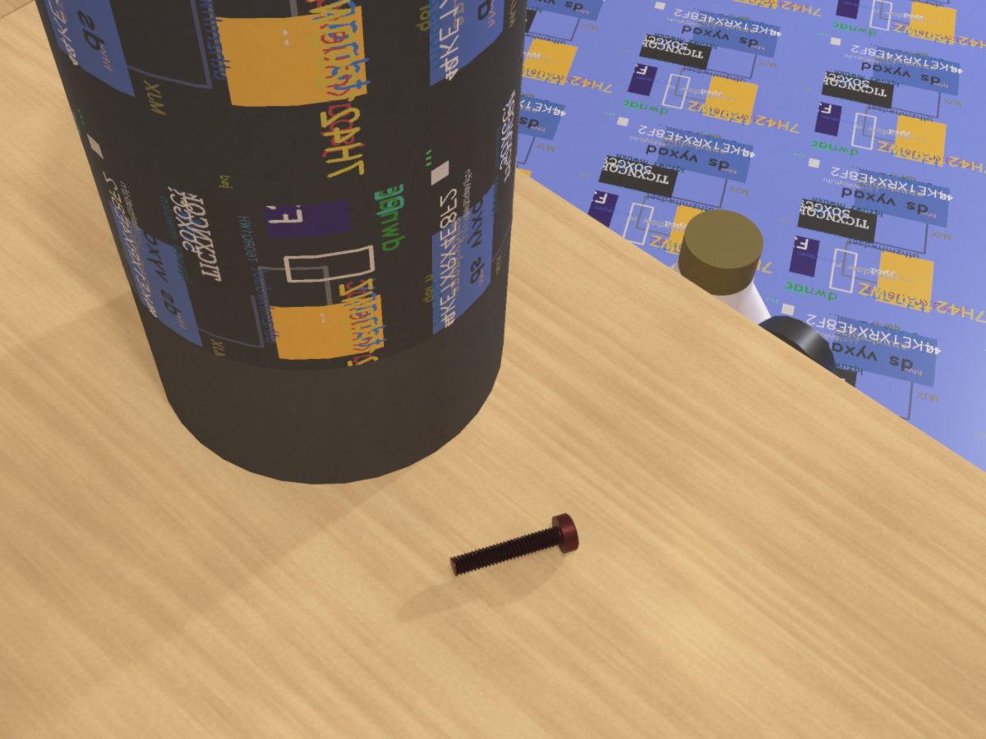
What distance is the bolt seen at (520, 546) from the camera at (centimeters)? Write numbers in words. twenty-three centimetres
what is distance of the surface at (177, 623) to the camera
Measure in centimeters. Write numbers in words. twenty-three centimetres
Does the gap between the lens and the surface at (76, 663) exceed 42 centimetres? no
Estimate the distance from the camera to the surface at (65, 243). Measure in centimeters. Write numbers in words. twenty-eight centimetres
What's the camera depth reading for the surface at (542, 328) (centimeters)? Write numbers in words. twenty-seven centimetres
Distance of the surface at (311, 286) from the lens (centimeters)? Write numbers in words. nineteen centimetres
